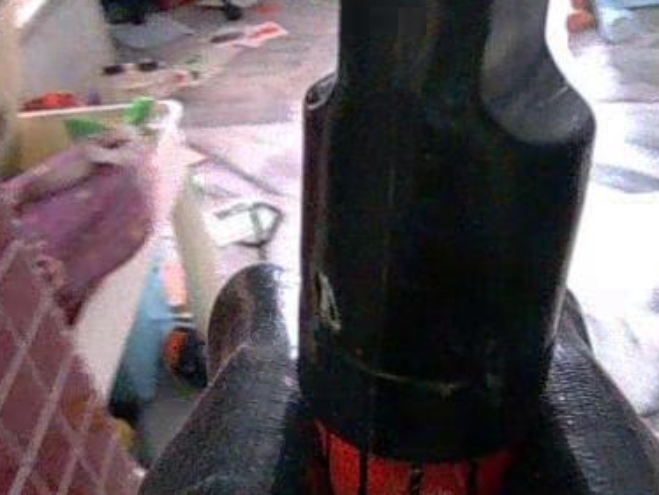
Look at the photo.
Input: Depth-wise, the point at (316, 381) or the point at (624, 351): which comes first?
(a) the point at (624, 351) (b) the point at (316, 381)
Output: b
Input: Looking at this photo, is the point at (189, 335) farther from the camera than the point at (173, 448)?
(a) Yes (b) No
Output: a
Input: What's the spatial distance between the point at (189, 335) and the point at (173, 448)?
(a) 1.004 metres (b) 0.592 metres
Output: a
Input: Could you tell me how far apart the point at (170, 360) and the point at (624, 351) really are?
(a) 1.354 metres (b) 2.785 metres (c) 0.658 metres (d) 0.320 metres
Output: c
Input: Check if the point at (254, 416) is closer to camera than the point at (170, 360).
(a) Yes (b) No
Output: a
